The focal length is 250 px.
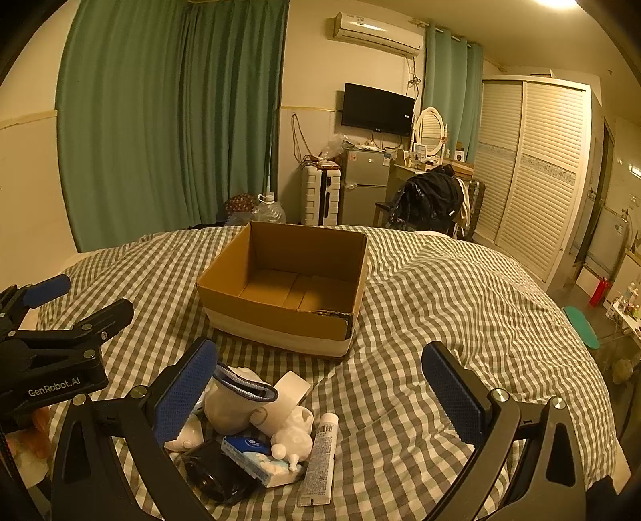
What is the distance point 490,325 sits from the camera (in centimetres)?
36.2

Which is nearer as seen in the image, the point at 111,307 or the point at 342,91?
the point at 111,307

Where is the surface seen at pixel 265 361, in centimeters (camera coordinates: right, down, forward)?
(-8.0, 13.7, 34.1)

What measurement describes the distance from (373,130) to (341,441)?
2.479 m

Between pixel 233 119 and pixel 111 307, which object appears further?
pixel 233 119

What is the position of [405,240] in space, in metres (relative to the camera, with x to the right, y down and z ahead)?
(0.236, -0.076, 0.647)

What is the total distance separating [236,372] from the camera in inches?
9.67

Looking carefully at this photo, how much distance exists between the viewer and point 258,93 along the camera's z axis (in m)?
1.793

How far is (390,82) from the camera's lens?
1.866 m

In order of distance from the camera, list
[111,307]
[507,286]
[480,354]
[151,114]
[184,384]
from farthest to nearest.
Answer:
1. [151,114]
2. [507,286]
3. [480,354]
4. [111,307]
5. [184,384]

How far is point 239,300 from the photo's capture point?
0.962ft

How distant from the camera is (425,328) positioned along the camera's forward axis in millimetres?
330

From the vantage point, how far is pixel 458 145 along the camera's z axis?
7.354 feet

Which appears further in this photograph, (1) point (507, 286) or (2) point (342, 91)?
(2) point (342, 91)

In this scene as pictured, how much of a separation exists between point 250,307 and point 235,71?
2.396m

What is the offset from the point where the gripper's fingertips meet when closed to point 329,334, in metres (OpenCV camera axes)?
(0.011, 0.044, 0.166)

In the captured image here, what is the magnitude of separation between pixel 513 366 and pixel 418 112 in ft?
8.554

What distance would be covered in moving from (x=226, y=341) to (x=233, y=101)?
7.492 feet

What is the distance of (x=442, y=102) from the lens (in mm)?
1972

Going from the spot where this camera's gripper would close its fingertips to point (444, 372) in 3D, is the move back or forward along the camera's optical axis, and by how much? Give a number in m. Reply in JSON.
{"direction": "back", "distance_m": 0.046}

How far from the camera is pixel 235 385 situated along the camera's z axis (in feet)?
0.640

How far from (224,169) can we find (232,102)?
66.5 cm

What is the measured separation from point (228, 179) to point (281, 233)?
211.3cm

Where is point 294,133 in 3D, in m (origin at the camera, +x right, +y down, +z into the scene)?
(-0.228, -1.234, 2.019)

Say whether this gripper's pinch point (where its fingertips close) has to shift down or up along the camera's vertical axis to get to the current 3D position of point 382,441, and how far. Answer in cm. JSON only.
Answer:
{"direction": "down", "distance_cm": 12.3}

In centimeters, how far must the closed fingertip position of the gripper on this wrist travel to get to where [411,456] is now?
15.6

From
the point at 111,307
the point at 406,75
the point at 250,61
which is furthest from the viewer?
the point at 406,75
